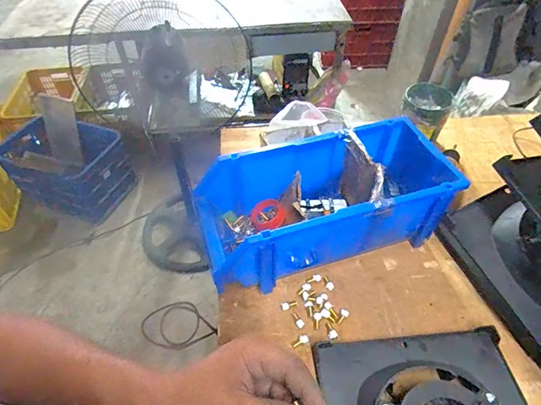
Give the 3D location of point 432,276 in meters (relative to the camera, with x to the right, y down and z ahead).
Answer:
(0.309, 0.141, 0.672)

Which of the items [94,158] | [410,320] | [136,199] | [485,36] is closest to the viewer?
[410,320]

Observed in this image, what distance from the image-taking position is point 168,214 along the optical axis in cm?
180.2

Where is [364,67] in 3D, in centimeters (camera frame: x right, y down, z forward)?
(69.4, -99.7, 258.9)

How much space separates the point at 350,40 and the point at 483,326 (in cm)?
234.5

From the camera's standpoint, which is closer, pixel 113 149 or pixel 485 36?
pixel 485 36

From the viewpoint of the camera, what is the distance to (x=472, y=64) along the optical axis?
4.303ft

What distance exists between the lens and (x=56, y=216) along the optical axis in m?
1.754

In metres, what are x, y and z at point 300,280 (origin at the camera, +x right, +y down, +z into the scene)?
(0.057, 0.146, 0.659)

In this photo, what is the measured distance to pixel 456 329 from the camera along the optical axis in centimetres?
59.7

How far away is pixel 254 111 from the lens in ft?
6.611

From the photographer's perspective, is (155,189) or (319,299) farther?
(155,189)

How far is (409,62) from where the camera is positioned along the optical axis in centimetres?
215.0

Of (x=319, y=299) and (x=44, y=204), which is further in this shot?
(x=44, y=204)

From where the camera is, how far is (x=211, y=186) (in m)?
0.674

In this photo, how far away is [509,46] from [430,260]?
3.411 ft

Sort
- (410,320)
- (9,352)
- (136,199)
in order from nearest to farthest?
(9,352) → (410,320) → (136,199)

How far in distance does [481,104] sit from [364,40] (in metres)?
1.524

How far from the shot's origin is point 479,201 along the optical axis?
2.109 feet

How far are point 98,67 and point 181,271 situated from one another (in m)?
1.355

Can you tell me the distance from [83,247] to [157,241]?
351 millimetres

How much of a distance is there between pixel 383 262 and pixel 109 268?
1.297 metres

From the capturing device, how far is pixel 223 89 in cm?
212.6
